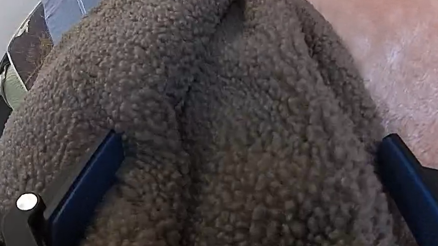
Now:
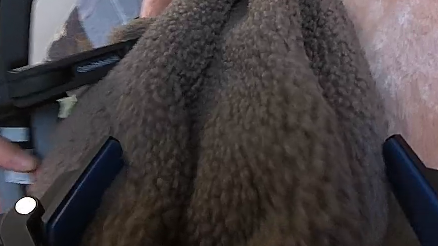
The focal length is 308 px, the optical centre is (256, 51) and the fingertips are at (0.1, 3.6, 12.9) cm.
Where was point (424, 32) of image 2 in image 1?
[415, 75]
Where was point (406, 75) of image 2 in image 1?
[393, 119]
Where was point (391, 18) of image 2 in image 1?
[379, 57]
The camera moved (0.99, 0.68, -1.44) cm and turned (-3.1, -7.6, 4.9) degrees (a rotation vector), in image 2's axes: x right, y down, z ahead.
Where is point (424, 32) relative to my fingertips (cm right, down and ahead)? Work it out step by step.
In image 1: (415, 75)
Lens distortion: noticeable, but triangulation still works here
With the camera's turn undone = (415, 75) rotated by (3.1, 7.6, -4.9) degrees = (471, 43)
Shift in x = 471 - 424 = 47 px
Pixels from centre = 471 - 256 = 215 px
Depth = (focal length * move right - pixels from centre * move ahead) / shift = (308 * 0.99 - 215 * (-1.44)) / 47 = (304.92 - (-309.6)) / 47 = 614.52 / 47 = 13.1 cm
Right of the camera: about 8.0 cm
Down from the camera: about -0.9 cm
From the fingertips = (right, down, depth) - fingertips = (8.0, -0.9, 13.1) - (0.1, 3.6, 12.9) = (7.9, -4.5, 0.2) cm
Would closing now pinch that exact spot? no
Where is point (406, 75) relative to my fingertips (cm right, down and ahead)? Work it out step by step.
In image 1: (393, 119)
Lens distortion: noticeable, but triangulation still works here
With the camera's turn undone = (393, 119) rotated by (3.1, 7.6, -4.9) degrees = (449, 92)
Shift in x = 449 - 406 = 43 px
Pixels from centre = 449 - 256 = 193 px
Depth = (focal length * move right - pixels from centre * move ahead) / shift = (308 * 0.99 - 193 * (-1.44)) / 43 = (304.92 - (-277.92)) / 43 = 582.84 / 43 = 13.6 cm
Right of the camera: about 7.2 cm
Down from the camera: about 1.2 cm
From the fingertips = (right, down, depth) - fingertips = (7.2, 1.2, 13.6) - (0.1, 3.6, 12.9) = (7.1, -2.4, 0.7) cm
Would closing now pinch that exact spot? no
